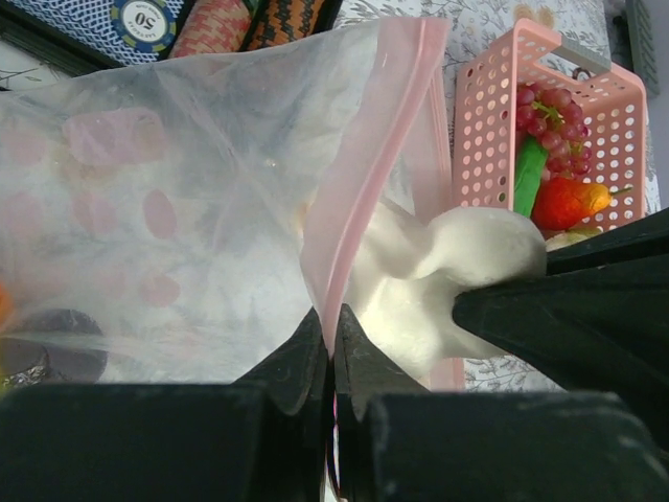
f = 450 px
How far into the scene is pixel (112,104), counting from the camera (cm)? Tell me briefly.
Answer: Looks like 30.4 cm.
How far is pixel (598,266) to pixel (13,183) (cm)? Answer in a sentence.
Answer: That's roughly 32.4 cm.
What's the camera depth reading for pixel (598,266) (cm)? Answer in a sentence.
Answer: Its depth is about 14.1 cm.
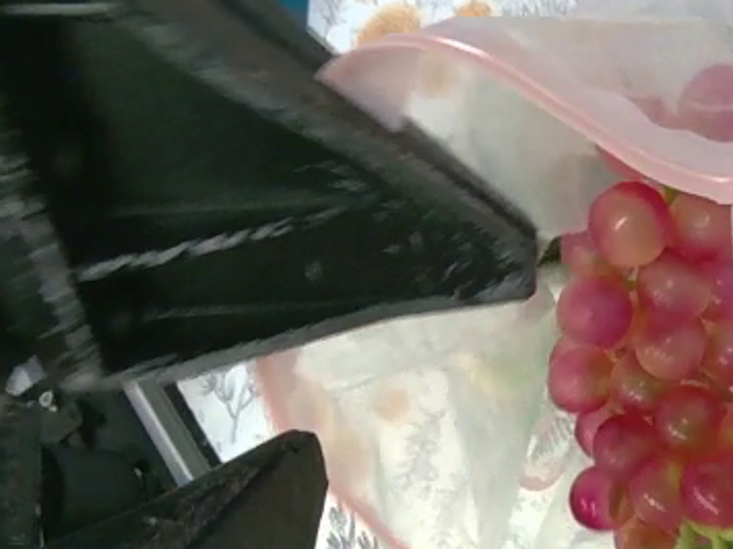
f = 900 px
How far into the scene is pixel (475,50), counting from the camera (cm)? Tell me briefly.
Answer: Looks like 14.9 cm.
How far is pixel (389,133) to pixel (250,269) (cm)? Answer in a sentence.
Answer: That's roughly 3.4 cm.
What's the camera depth reading for pixel (667,310) (cm)? Answer in a sentence.
Answer: Its depth is about 18.4 cm.
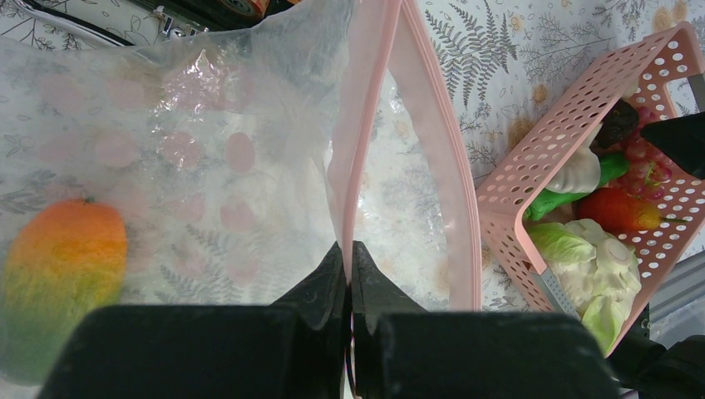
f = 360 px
How far into the scene is pixel (638,198), counting from the camera (cm)? Tell me briefly.
Answer: Looks like 39.7 cm.
How far is pixel (638,198) to pixel (579,271) (cm)? Answer in a sentence.
Answer: That's roughly 13.0 cm.
What's the camera depth reading for pixel (72,312) (cm)? Answer in a sentence.
Answer: Its depth is about 21.7 cm.
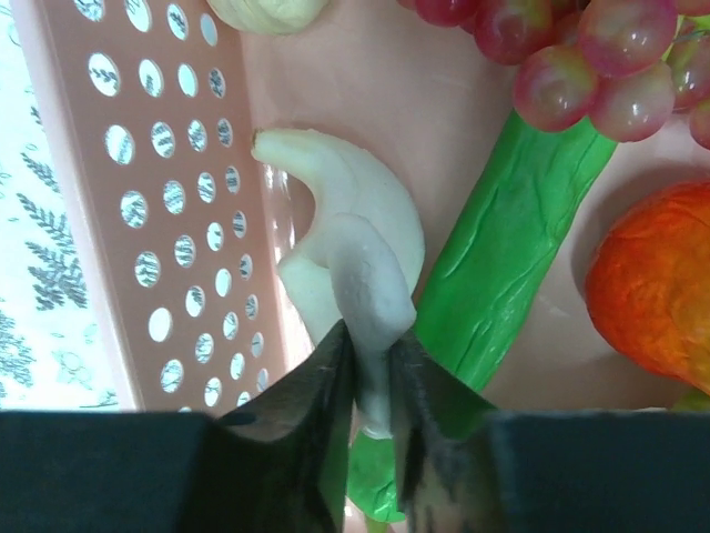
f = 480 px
How far into the scene is pixel (454,310), counting from the camera (cm)? Tell me briefly.
Answer: Looks like 15.2 cm.
How far is pixel (320,126) to pixel (665,88) (cm)? Answer in a sentence.
Answer: That's roughly 10.5 cm.
What's the camera depth reading for pixel (239,293) (cm)? Answer in a sentence.
Answer: Its depth is about 16.3 cm.
